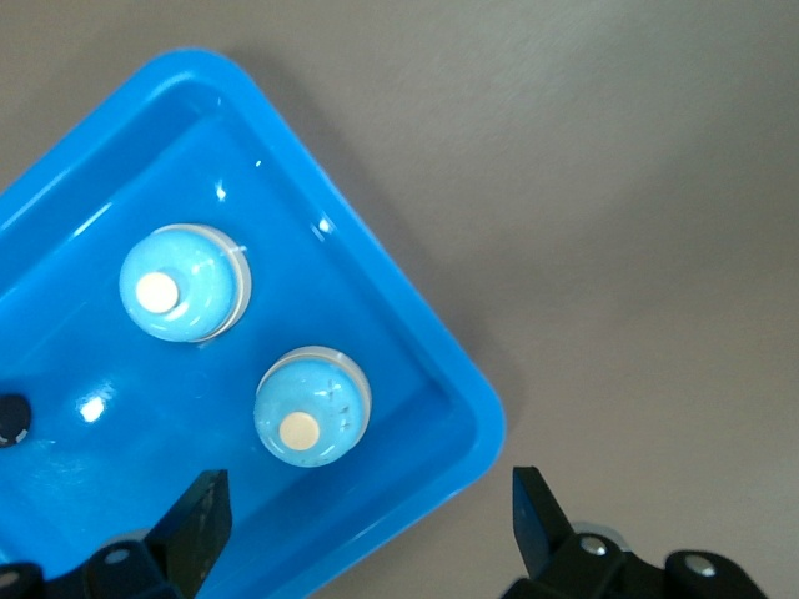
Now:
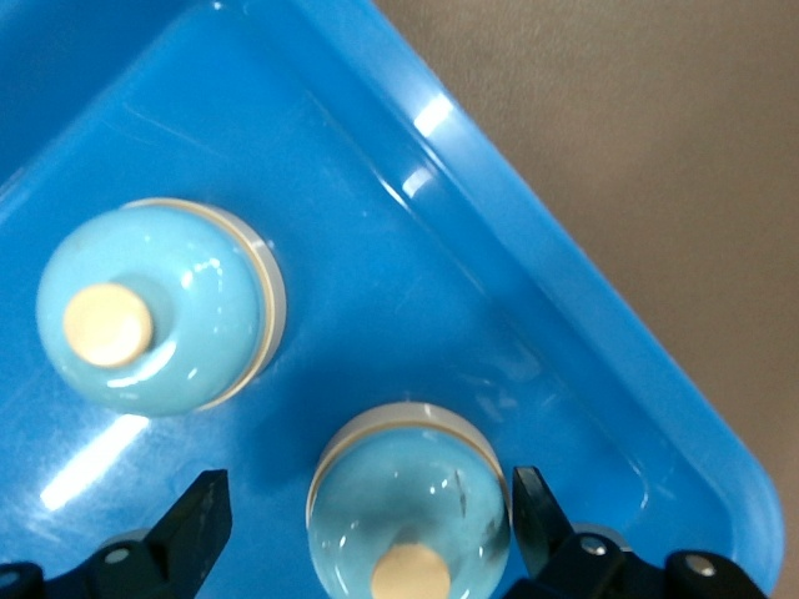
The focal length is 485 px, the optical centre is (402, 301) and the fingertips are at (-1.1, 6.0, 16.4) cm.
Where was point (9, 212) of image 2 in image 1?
[100, 223]
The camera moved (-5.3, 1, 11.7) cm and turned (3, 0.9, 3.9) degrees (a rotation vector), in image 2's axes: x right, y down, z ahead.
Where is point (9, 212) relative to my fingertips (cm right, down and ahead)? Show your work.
In image 1: (100, 223)
Lens distortion: small
Corrected for the turn = (100, 223) rotated by (-3, -0.9, -3.9) degrees = (87, 269)
Parallax in x = 87 - 9 = 78 px
Pixels from centre = 87 - 402 = -315 px
Depth = (focal length * move right - pixels from centre * move ahead) / parallax = (485 * (-5.3) - (-315) * 11.7) / 78 = (-2570.5 - (-3685.5)) / 78 = 1115 / 78 = 14.3 cm
Right of the camera = (x - centre x) * depth / focal length = (9 - 402) * 14.3 / 485 = -11.6 cm
Down from the camera = (y - centre y) * depth / focal length = (212 - 301) * 14.3 / 485 = -2.6 cm
From the fingertips = (right, down, depth) - fingertips = (-11.6, -2.6, 14.3) - (-1.1, 6.0, 16.4) = (-10.5, -8.6, -2.1) cm
Between the fingers? no
